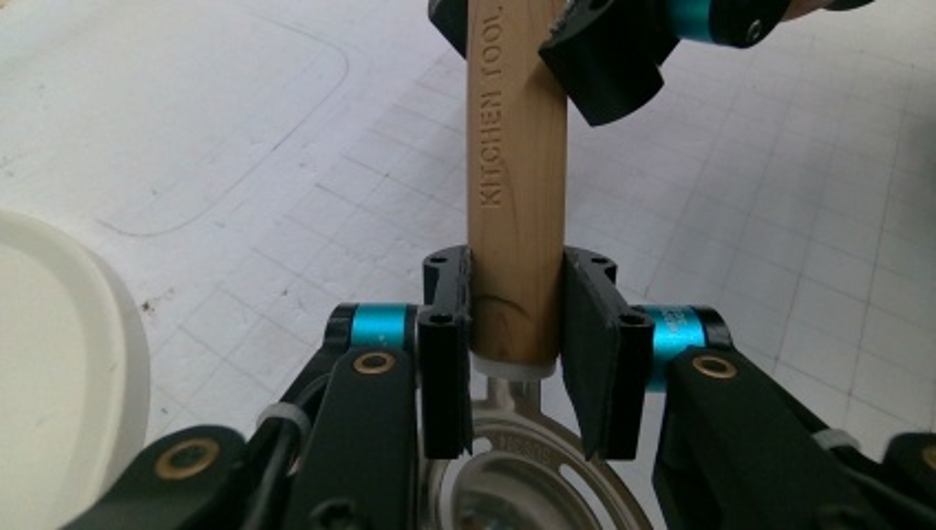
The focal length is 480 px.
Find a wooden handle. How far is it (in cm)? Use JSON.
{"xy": [515, 91], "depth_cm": 9.3}
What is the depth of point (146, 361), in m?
0.168
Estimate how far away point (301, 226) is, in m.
0.199
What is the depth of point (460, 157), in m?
0.217
